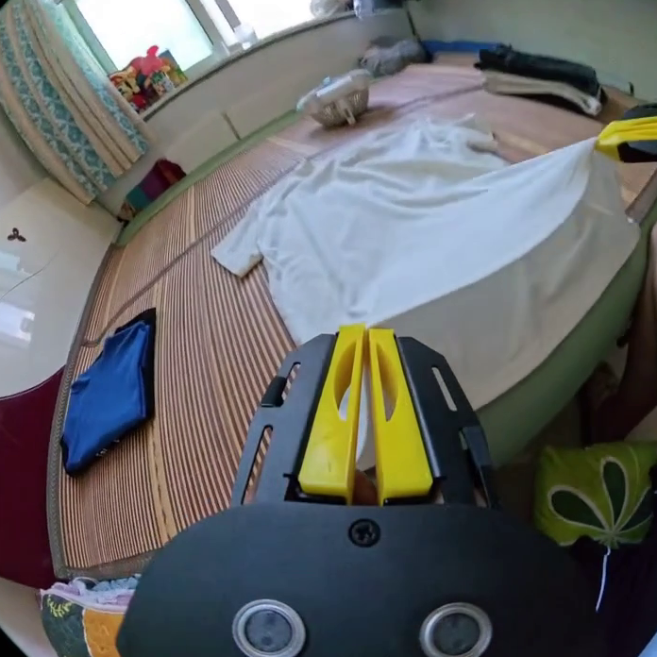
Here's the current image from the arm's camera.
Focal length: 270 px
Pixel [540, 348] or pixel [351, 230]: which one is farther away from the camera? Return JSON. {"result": "pixel [351, 230]"}
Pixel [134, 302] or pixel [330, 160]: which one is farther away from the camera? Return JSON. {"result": "pixel [134, 302]"}
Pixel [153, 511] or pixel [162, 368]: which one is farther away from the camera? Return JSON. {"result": "pixel [162, 368]"}
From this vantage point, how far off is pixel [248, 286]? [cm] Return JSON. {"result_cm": 53.9}
